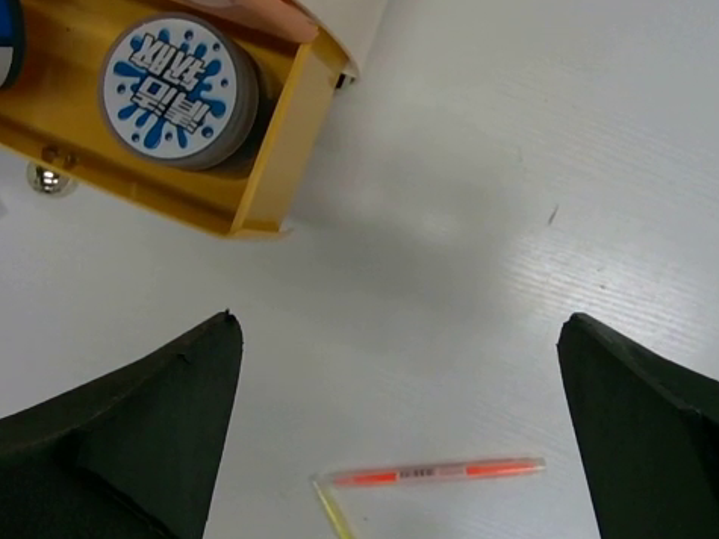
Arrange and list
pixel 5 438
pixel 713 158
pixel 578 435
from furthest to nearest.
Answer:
pixel 713 158, pixel 578 435, pixel 5 438

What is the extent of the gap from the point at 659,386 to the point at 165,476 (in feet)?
0.273

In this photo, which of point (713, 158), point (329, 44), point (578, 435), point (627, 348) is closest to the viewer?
point (627, 348)

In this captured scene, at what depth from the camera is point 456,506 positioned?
414 mm

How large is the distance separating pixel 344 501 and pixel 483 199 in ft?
0.764

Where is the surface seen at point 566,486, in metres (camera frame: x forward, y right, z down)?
(0.399, 0.141, 0.148)

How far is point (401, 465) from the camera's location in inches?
16.48

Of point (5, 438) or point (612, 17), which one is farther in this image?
point (612, 17)

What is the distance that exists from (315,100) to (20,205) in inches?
11.60

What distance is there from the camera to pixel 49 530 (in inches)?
2.89

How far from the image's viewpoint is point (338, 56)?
272 mm

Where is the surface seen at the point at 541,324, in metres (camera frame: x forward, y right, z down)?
(0.395, 0.123, 0.037)

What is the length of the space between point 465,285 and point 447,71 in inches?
5.73

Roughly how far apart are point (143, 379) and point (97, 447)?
0.80 inches

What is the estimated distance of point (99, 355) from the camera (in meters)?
0.453

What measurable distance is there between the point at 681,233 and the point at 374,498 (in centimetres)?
27.7

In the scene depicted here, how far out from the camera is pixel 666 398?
86 mm

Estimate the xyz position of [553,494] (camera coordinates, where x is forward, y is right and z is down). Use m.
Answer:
(0.401, 0.132, 0.153)

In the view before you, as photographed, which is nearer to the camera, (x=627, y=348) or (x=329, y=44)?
(x=627, y=348)

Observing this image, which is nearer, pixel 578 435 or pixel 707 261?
pixel 578 435

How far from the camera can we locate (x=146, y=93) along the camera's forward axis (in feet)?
0.829

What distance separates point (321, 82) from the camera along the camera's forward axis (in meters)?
0.271

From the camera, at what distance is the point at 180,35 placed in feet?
0.815
